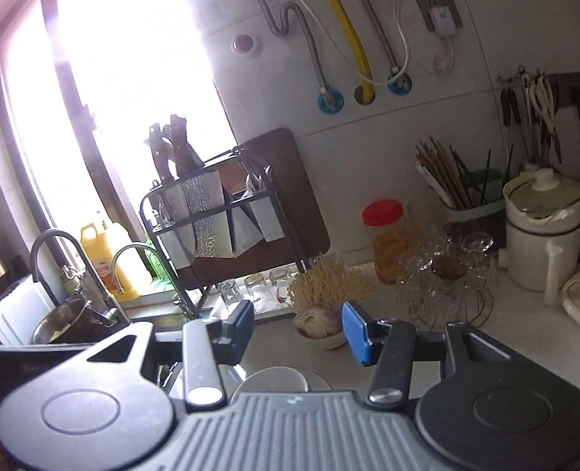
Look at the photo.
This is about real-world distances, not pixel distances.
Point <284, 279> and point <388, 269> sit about twenty-four centimetres from each other.
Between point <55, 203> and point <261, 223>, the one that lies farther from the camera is point <55, 203>.
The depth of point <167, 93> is seventy-two centimetres.
